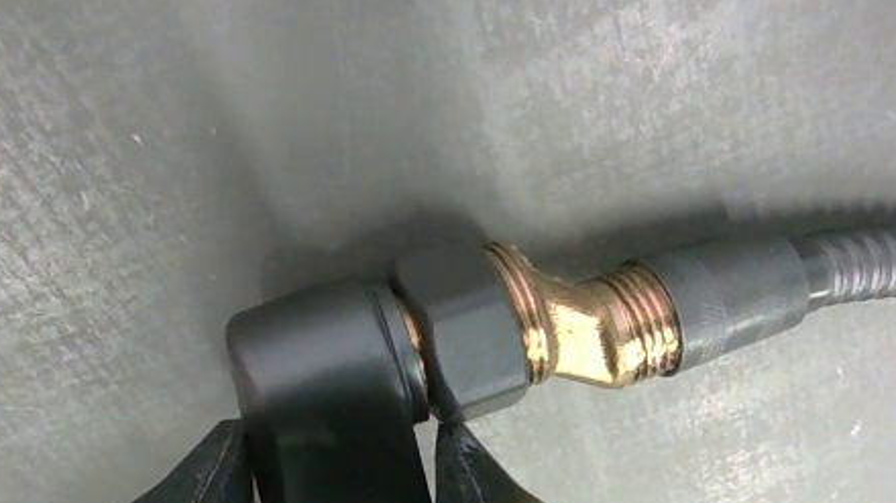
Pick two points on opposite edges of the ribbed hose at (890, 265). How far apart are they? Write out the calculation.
True size ≈ 1.2 cm
Edges: (887, 229), (893, 296)
Size in pixels = √((893 - 887)² + (296 - 229)²) = 67 px
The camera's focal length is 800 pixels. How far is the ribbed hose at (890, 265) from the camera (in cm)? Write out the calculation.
Depth = focal length · true size / size in pixels = 800 · 1.2 / 67 = 14.3 cm
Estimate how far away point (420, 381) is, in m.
0.127
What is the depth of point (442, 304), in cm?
12.3
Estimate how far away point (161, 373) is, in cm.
15.4
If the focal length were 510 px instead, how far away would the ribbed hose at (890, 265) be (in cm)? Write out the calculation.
Depth = focal length · true size / size in pixels = 510 · 1.2 / 67 = 9.1 cm
